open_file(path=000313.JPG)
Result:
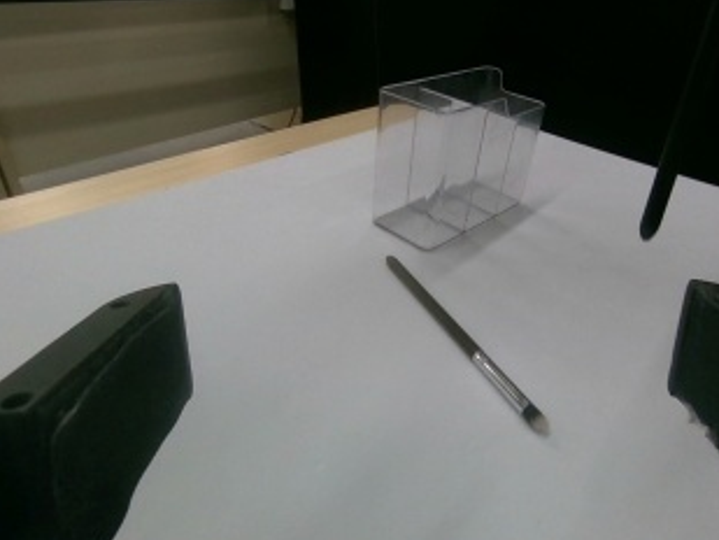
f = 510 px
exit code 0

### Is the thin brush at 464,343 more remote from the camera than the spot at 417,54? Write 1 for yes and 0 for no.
0

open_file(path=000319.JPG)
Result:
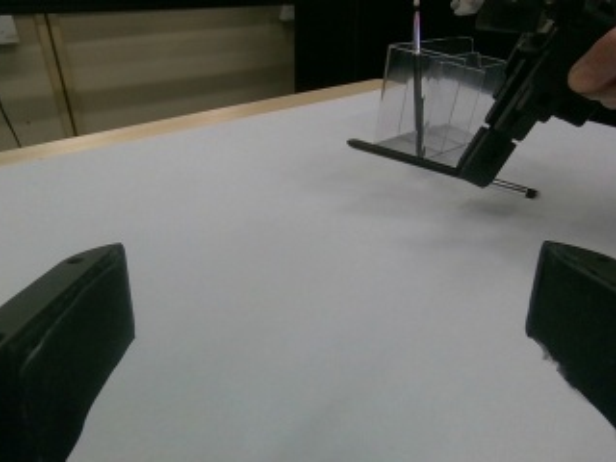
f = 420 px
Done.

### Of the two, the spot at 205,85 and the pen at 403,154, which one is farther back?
spot at 205,85

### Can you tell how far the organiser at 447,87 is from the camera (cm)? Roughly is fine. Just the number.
39

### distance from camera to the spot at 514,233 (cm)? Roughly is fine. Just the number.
32

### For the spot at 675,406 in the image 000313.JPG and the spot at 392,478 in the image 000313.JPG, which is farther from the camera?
spot at 675,406 in the image 000313.JPG

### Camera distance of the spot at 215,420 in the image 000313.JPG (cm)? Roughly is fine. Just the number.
23

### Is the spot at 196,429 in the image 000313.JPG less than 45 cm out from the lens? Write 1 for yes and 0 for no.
1

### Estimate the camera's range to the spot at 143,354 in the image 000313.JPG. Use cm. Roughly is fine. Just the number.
7

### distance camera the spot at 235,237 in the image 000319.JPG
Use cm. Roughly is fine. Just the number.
29

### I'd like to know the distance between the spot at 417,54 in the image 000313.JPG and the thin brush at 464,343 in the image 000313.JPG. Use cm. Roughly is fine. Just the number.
118

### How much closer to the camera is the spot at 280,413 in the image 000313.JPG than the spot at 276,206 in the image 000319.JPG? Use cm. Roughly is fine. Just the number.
9

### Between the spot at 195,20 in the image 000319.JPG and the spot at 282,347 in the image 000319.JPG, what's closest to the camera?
spot at 282,347 in the image 000319.JPG

